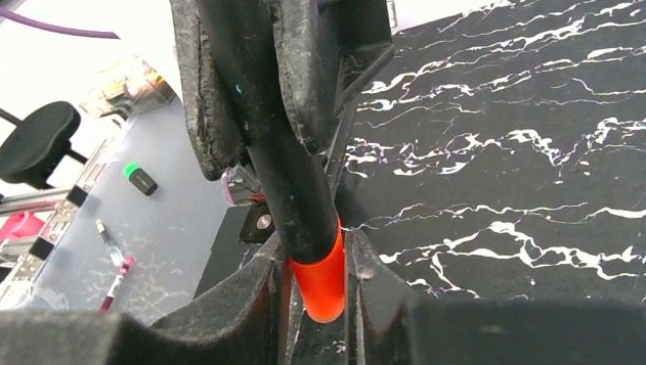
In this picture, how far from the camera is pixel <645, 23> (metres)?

Approximately 0.438 metres

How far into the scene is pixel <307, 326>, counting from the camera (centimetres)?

Approximately 41.7 centimetres

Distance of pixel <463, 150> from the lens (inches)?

Approximately 17.8 inches

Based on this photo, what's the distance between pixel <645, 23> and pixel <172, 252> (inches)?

Approximately 23.8 inches

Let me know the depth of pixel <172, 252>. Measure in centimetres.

Approximately 58.8 centimetres

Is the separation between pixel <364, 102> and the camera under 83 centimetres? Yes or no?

Yes

